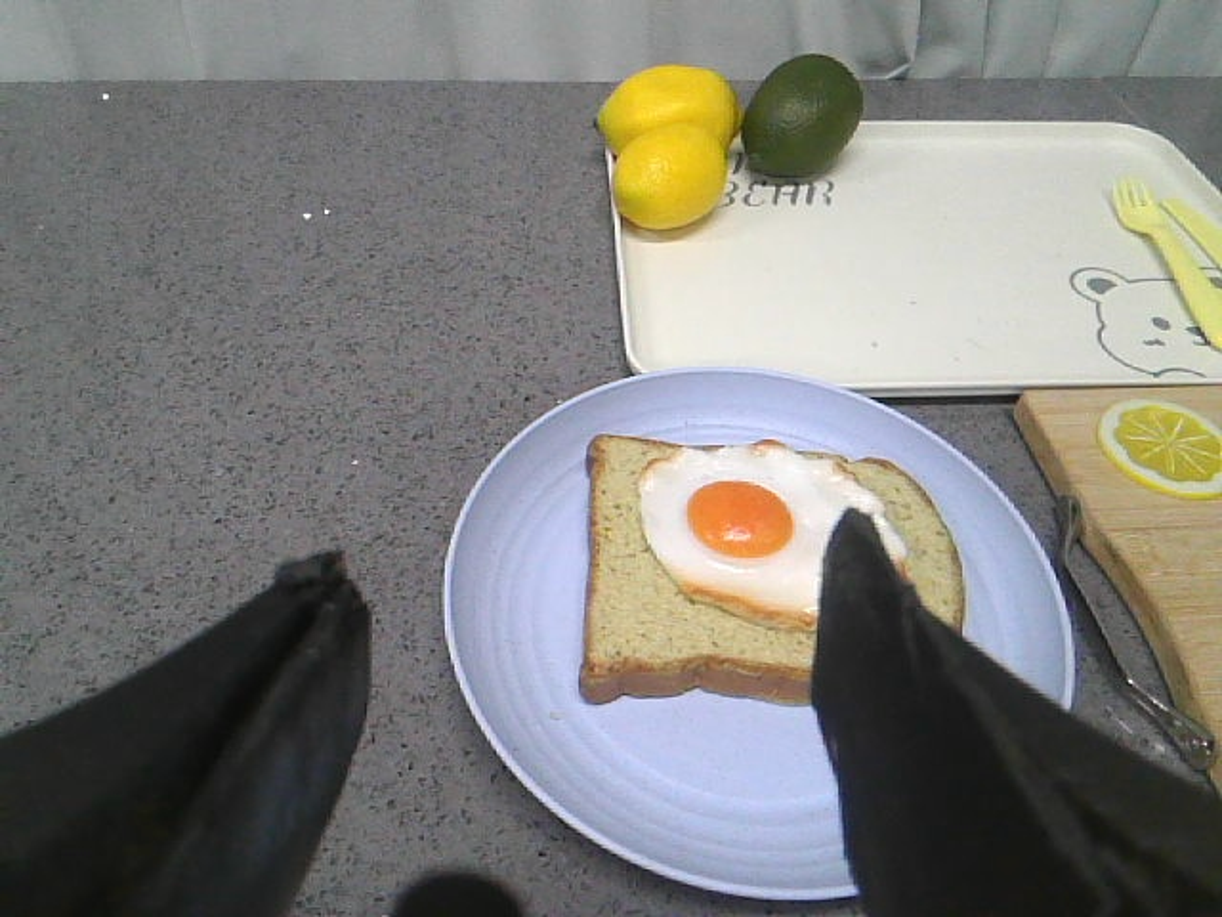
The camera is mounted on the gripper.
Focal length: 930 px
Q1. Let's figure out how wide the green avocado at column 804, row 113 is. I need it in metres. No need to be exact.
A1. 0.06 metres

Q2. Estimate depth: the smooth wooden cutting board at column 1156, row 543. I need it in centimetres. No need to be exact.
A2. 38 centimetres

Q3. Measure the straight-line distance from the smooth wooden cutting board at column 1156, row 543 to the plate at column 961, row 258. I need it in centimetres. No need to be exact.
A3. 22 centimetres

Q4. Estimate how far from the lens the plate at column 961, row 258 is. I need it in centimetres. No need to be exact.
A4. 54 centimetres

